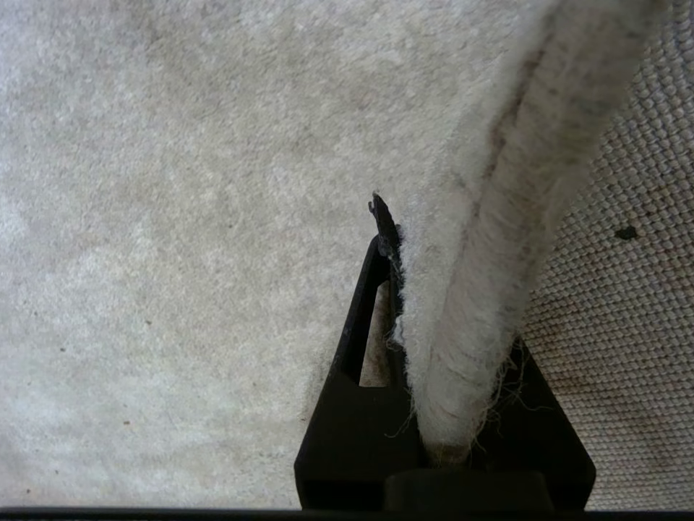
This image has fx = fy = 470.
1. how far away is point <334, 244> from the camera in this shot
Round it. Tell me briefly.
Maybe 0.14 metres.
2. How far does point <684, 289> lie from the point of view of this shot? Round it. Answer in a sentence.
That's 0.12 metres.
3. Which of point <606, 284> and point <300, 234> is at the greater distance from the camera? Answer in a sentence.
The farther one is point <300, 234>.
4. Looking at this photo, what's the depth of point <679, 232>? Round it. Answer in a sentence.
The depth is 0.11 metres.
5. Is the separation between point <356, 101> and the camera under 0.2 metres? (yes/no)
Yes.
